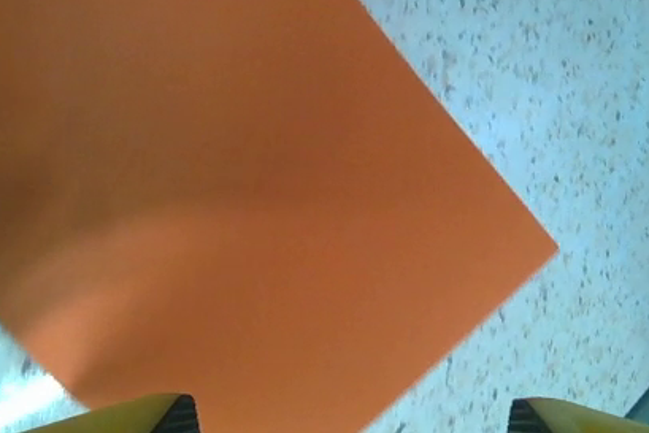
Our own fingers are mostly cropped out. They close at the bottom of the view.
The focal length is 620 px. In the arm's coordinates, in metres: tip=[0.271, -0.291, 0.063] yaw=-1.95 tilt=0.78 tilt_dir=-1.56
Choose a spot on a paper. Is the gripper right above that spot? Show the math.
Paper: pixel (153, 135)
Going straight down, the gripper lands at: (191, 323)
Offset right in the picture: about -0.005 m
Offset up in the picture: about 0.040 m
Picture right, in the arm's axes = (cos(yaw), sin(yaw)) = (cos(-1.95), sin(-1.95)) = (-0.370, -0.929)
Picture up, in the arm's axes = (-sin(yaw), cos(yaw)) = (0.929, -0.370)
Move = offset right * picture right + offset up * picture up = -0.005 * (-0.370, -0.929) + 0.040 * (0.929, -0.370) = (0.039, -0.010) m
Target = tip + move = (0.271, -0.291) + (0.039, -0.010) = (0.310, -0.301) m
Distance to move = sqrt(0.039^2 + (-0.010)^2) = 0.040 m
Lined up (within 0.02 m)? 0.040 >= 0.02, so no
